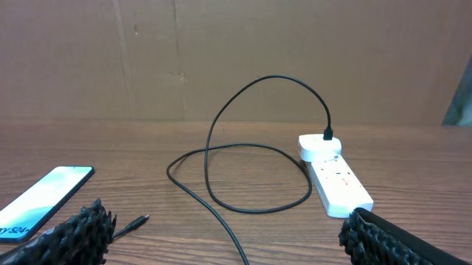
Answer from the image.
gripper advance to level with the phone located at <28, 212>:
18 cm
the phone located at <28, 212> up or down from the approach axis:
Down
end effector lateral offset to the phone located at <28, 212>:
Left: 29 cm
